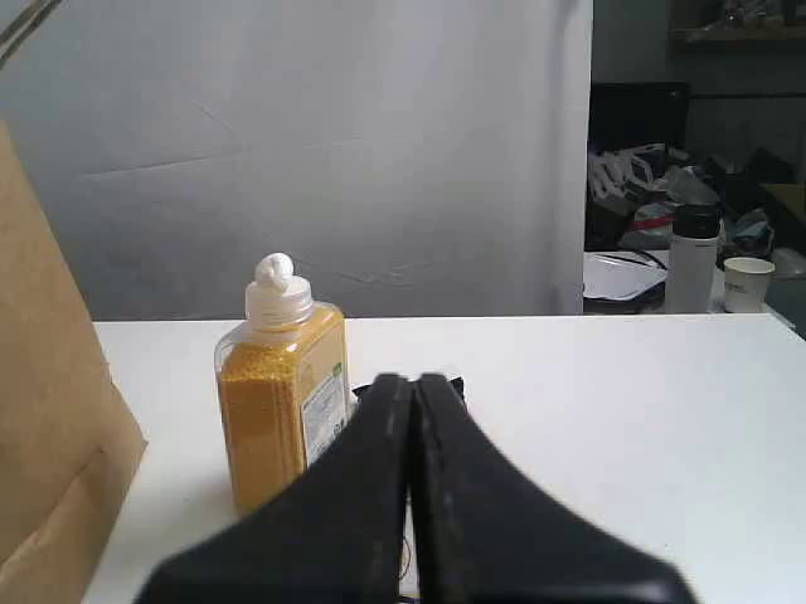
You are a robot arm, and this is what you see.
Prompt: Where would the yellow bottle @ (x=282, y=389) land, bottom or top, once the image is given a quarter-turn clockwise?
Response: top

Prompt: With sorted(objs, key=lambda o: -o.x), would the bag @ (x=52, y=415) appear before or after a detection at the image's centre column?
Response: after

